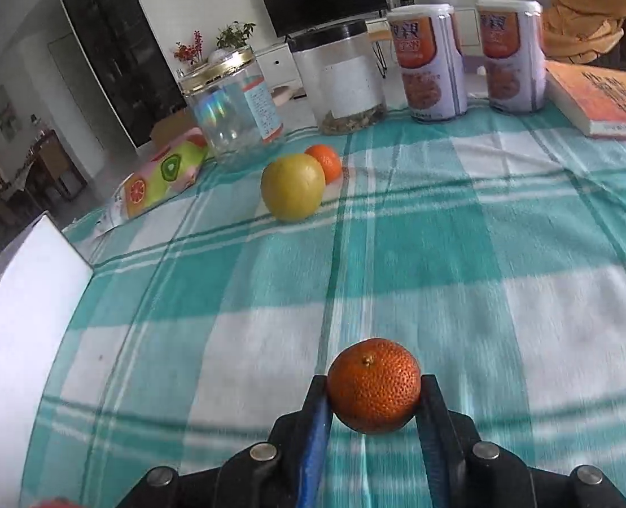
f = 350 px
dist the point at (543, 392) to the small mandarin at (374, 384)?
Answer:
8.5 centimeters
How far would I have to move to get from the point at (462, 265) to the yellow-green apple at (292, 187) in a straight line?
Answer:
12.7 centimeters
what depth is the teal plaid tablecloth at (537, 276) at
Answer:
15.7 centimeters
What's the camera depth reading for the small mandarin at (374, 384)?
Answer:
9.4 centimeters
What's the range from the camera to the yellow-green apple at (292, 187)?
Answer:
24.2 centimeters
